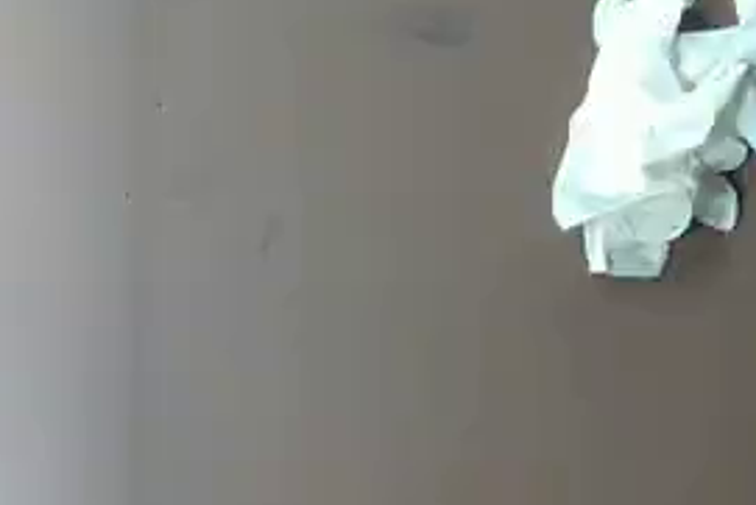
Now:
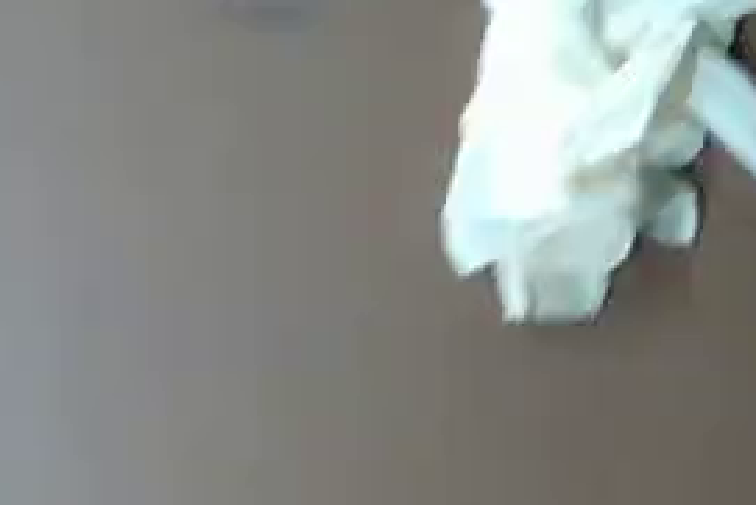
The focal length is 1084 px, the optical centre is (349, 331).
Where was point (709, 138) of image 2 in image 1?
[751, 151]
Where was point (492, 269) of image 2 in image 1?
[583, 229]
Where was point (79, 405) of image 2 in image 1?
[256, 315]
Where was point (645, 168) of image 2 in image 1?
[703, 168]
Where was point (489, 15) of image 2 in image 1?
[597, 48]
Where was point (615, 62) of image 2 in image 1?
[686, 88]
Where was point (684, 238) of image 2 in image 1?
[727, 225]
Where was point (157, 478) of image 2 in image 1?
[309, 377]
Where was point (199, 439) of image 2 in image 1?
[346, 349]
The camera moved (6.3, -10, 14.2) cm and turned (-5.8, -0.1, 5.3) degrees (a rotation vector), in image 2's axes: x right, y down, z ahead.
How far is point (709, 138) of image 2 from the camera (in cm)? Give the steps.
Same point in image 1: (751, 151)
Lens distortion: small
Without the rotation = (751, 151) rotated by (5.8, 0.1, -5.3) degrees = (739, -2)
Disparity in y = -2 − 138 = -140 px
Pixels from centre = -2 − 331 = -333 px
Depth = (focal length × move down − pixels from centre × move ahead) / disparity = (1084 × (-10) − (-333) × 14.2) / (-140) = (-10840 − (-4728.6)) / (-140) = -6111.4 / (-140) = 43.7 cm
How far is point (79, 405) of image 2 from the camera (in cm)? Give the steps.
Same point in image 1: (256, 315)
Lens distortion: small
Without the rotation = (256, 315) rotated by (5.8, 0.1, -5.3) degrees = (251, 214)
Disparity in y = 214 − 405 = -191 px
Pixels from centre = 214 − 331 = -117 px
Depth = (focal length × move down − pixels from centre × move ahead) / disparity = (1084 × (-10) − (-117) × 14.2) / (-191) = (-10840 − (-1661.4)) / (-191) = -9178.6 / (-191) = 48.1 cm
